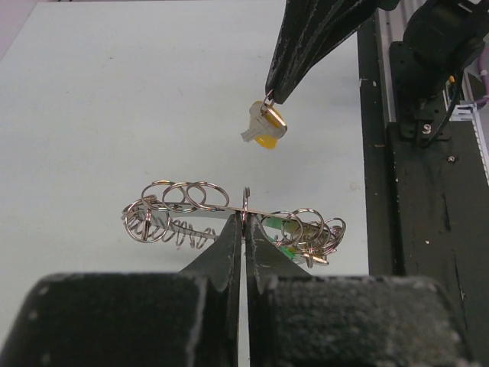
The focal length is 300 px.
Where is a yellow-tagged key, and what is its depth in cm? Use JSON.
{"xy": [267, 128], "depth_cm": 18.2}
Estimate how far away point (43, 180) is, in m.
0.47
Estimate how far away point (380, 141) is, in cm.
45.6
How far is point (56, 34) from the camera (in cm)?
61.5
